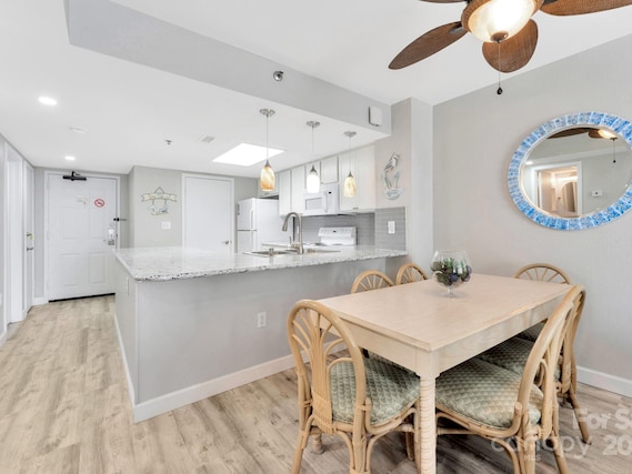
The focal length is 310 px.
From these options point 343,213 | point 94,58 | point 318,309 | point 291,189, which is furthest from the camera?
point 291,189

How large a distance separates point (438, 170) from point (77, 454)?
3.32m

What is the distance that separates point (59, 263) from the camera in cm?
507

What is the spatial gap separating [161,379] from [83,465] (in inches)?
20.2

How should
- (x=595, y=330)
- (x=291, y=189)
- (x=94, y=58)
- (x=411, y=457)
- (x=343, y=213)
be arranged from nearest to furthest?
(x=411, y=457), (x=94, y=58), (x=595, y=330), (x=343, y=213), (x=291, y=189)

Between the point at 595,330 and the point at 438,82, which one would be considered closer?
the point at 595,330

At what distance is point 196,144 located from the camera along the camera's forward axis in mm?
3559

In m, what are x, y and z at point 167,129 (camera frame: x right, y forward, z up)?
(-1.38, 3.00, 1.01)

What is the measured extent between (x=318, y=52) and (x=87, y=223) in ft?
16.2

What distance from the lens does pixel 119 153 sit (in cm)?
400

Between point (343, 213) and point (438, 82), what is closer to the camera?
point (438, 82)

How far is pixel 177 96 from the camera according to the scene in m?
2.23

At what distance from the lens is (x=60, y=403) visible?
2099mm

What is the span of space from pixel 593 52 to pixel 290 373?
10.4 feet

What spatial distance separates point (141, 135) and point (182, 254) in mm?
1298

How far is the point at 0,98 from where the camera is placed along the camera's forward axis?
7.85 feet

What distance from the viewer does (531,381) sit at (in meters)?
1.04

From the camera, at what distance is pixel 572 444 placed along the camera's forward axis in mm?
1549

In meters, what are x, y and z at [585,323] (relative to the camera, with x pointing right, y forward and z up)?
(1.94, 2.15, -0.62)

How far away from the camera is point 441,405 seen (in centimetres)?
128

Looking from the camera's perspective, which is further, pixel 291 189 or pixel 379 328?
pixel 291 189

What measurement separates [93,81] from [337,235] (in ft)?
9.84

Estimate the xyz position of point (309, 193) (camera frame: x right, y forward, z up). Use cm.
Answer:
(-8, 437, 60)
